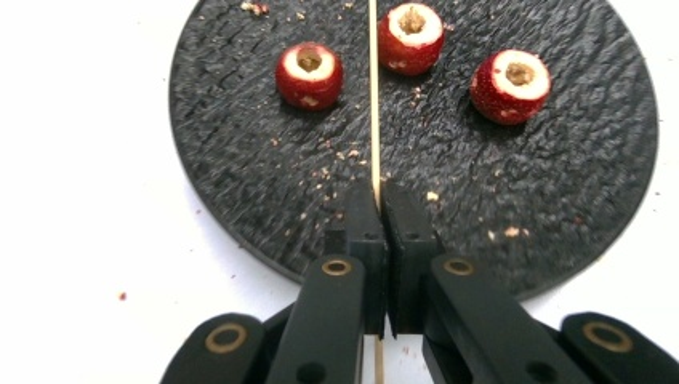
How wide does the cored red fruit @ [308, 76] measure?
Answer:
~0.028 metres.
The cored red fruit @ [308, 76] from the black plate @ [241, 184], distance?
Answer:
~0.052 metres.
